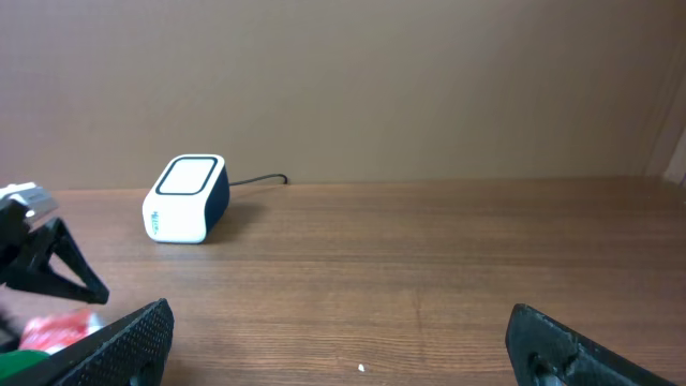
### I need to know: is the spot at pixel (x=513, y=142) nearer the camera than the spot at pixel (x=364, y=302) is? Return a boolean.
false

### Determine whether the spot at pixel (x=155, y=162) is positioned farther from the camera than the spot at pixel (x=664, y=233). Return a boolean.
true

### Report the depth value at the spot at pixel (x=155, y=216). I need it in cm.
46.1

### What's the distance to the spot at pixel (x=351, y=195) from the camera position? I need it in cm.
58.6

### What distance separates the spot at pixel (x=304, y=114) from the camera? I need it in cm.
58.5

### Measure the straight-line distance from the spot at pixel (x=664, y=233) to the spot at pixel (x=304, y=114). I need it in cm.
53.7

### Quick check: how far is the spot at pixel (x=364, y=302) from the spot at pixel (x=155, y=216)? I need it in cm.
30.1

